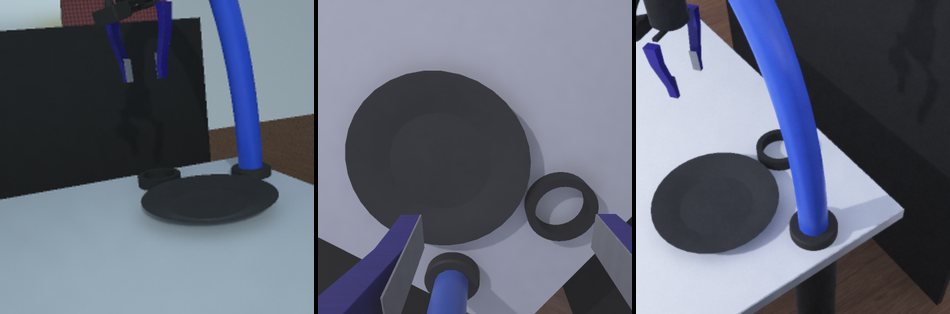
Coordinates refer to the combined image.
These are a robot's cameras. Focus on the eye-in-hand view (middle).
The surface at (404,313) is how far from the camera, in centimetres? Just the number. 67.9
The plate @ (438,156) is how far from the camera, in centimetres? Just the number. 33.9
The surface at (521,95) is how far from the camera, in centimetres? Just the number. 31.3
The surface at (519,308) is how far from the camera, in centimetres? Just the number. 42.8
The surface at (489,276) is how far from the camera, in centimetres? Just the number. 40.8
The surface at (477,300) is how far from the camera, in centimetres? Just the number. 42.6
